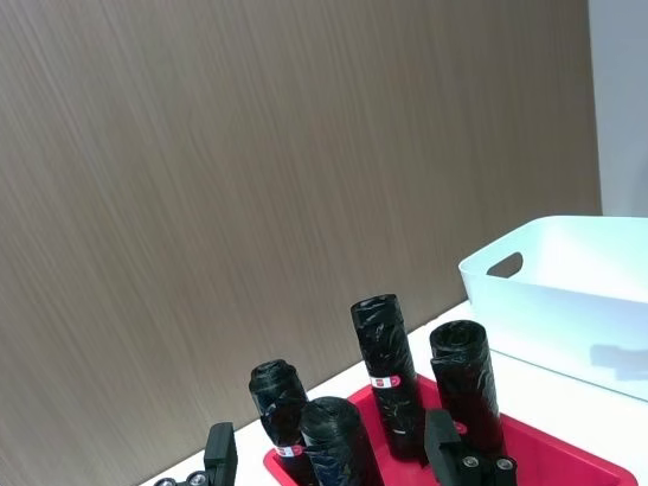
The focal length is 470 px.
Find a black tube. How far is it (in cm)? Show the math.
Position in the image: (339, 449)
Endpoints: (317, 476), (373, 456)
Span in the image = √((373 - 317)² + (476 - 456)²) = 59 px
Real span ≈ 3.9 cm
Distance = focal length · real span / span in the image = 470 · 3.9 / 59 = 31.1 cm
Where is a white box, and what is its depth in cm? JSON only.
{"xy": [591, 311], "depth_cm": 43.8}
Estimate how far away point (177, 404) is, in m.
0.558
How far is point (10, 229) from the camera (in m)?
0.451
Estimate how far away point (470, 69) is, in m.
0.667
